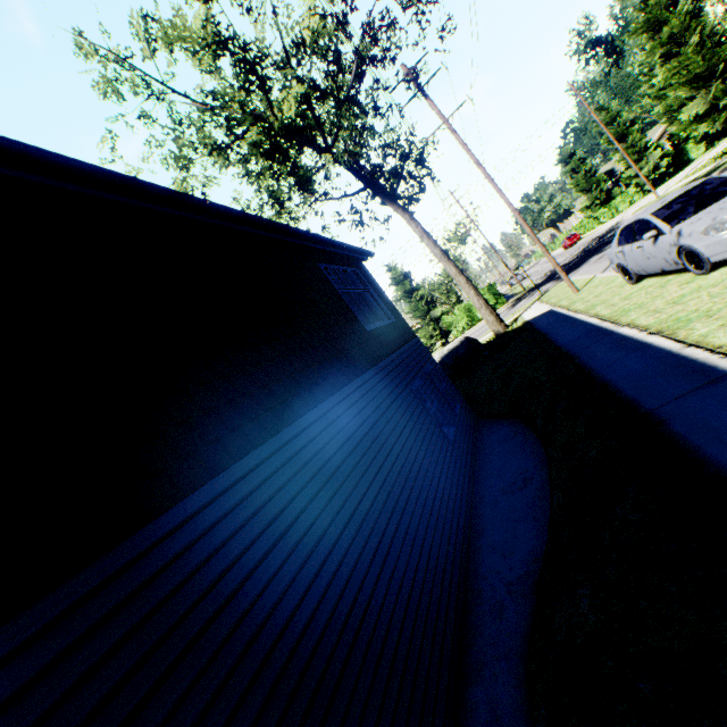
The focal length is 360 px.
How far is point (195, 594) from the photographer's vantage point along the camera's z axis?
2574 millimetres

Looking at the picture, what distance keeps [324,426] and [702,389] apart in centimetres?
446

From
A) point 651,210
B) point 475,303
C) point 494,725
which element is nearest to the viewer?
point 494,725

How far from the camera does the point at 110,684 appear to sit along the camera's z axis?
78.5 inches

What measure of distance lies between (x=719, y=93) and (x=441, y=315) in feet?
79.5

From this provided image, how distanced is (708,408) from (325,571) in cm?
421

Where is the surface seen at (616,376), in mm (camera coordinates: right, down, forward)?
(3982, 206, 5727)

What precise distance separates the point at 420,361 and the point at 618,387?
19.6ft

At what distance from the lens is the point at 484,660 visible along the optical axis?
4172mm

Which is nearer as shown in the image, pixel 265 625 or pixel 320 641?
pixel 265 625

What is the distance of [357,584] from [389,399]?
155 inches

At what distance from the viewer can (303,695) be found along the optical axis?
274 centimetres

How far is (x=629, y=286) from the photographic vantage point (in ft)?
33.1

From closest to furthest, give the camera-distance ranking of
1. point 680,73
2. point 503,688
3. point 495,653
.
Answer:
point 503,688 → point 495,653 → point 680,73

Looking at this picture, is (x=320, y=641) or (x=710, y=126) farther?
(x=710, y=126)

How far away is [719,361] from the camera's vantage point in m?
4.29

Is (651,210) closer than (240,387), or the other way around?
(240,387)

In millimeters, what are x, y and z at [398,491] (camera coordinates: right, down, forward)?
(527, 1945, 5531)

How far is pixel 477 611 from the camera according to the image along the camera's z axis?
4.88m

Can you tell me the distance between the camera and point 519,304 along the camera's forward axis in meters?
26.7

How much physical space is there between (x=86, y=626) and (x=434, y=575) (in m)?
4.12

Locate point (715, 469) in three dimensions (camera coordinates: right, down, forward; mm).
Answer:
(2909, 879, 3008)

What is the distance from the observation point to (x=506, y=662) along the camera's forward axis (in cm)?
398
